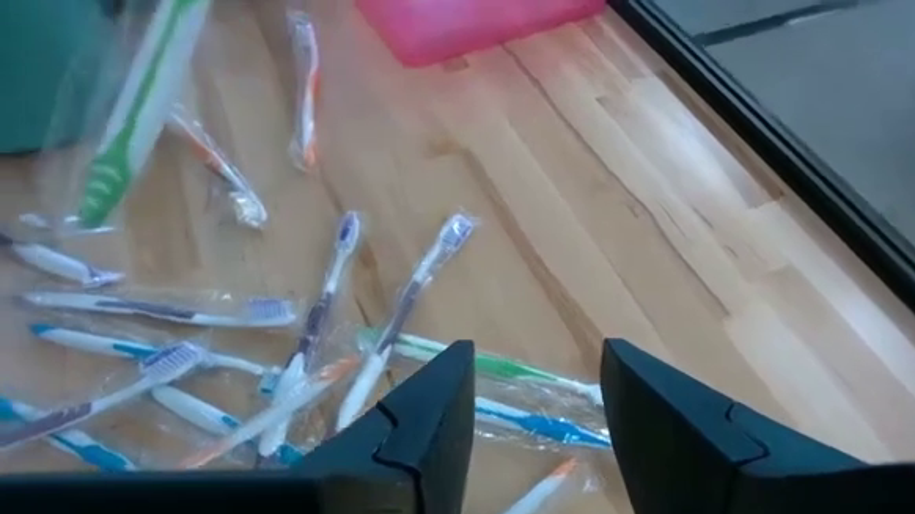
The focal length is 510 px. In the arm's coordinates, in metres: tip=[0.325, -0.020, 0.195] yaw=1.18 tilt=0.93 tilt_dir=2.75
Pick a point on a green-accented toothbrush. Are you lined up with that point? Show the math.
Green-accented toothbrush: pixel (417, 348)
Spot straight below the gripper: (518, 512)
Error right in the picture ≈ -0.062 m
Error up in the picture ≈ 0.096 m
Picture right, in the arm's axes = (cos(yaw), sin(yaw)) = (cos(1.18), sin(1.18)) = (0.381, 0.925)
Picture up, in the arm's axes = (-sin(yaw), cos(yaw)) = (-0.925, 0.381)
Move = error right × picture right + error up × picture up = -0.062 × (0.381, 0.925) + 0.096 × (-0.925, 0.381) = (-0.112, -0.021) m
Goal = tip + move = (0.325, -0.020) + (-0.112, -0.021) = (0.213, -0.041) m
Length of the move = √((-0.112)² + (-0.021)²) = 0.114 m
Lined up (within 0.02 m)? 0.114 ≥ 0.02, so no
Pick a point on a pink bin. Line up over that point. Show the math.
Pink bin: pixel (431, 30)
Spot straight below the gripper: (518, 512)
Error right in the picture ≈ -0.071 m
Error up in the picture ≈ 0.389 m
Picture right, in the arm's axes = (cos(yaw), sin(yaw)) = (cos(1.18), sin(1.18)) = (0.381, 0.925)
Picture up, in the arm's axes = (-sin(yaw), cos(yaw)) = (-0.925, 0.381)
Move = error right × picture right + error up × picture up = -0.071 × (0.381, 0.925) + 0.389 × (-0.925, 0.381) = (-0.387, 0.083) m
Goal = tip + move = (0.325, -0.020) + (-0.387, 0.083) = (-0.062, 0.063) m
Length of the move = √((-0.387)² + 0.083²) = 0.396 m
Lined up to begin with (within 0.02 m)? 0.396 ≥ 0.02, so no
